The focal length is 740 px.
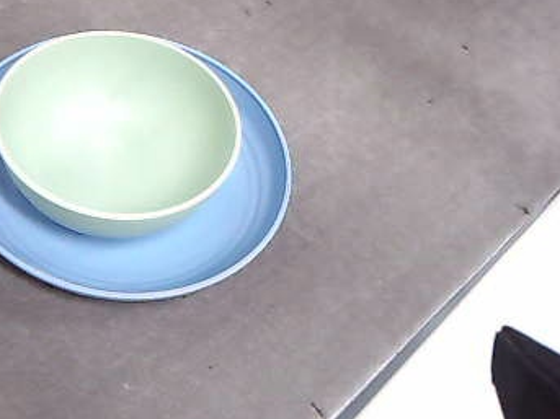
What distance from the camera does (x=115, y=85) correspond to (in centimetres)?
45.6

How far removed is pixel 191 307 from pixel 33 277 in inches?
3.46

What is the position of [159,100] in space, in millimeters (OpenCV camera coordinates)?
(-76, -69, 459)

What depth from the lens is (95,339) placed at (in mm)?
385

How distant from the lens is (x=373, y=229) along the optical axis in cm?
47.7

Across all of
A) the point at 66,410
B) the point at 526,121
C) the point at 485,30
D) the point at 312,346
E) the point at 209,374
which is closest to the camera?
the point at 66,410

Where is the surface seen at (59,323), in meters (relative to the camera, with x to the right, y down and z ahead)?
(-0.115, 0.060, 0.384)

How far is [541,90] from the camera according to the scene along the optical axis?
604 mm

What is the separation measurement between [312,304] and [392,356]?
5.2 cm

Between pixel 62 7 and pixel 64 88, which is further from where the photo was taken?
pixel 62 7

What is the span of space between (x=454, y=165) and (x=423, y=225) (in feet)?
0.211

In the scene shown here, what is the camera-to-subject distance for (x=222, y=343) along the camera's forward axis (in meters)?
0.404

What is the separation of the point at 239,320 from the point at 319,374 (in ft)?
0.170

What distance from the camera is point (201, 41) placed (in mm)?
535

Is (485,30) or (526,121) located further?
(485,30)

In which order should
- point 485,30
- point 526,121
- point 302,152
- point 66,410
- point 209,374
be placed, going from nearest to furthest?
1. point 66,410
2. point 209,374
3. point 302,152
4. point 526,121
5. point 485,30

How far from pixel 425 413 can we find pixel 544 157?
0.236 m

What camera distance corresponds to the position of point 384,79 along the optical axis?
56.2cm

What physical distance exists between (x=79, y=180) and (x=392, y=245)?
0.198 m

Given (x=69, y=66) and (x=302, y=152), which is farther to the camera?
(x=302, y=152)

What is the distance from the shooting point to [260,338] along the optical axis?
412 millimetres

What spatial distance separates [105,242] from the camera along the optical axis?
16.26 inches

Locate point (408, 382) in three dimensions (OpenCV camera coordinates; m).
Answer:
(0.071, 0.095, 0.423)
